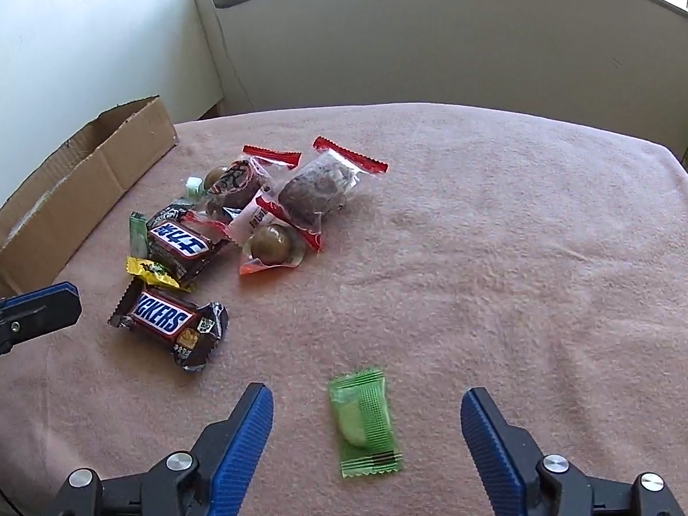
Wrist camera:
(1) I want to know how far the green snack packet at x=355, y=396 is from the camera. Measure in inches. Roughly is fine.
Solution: roughly 6 inches
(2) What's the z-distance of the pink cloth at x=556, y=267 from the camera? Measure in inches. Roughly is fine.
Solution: roughly 7 inches
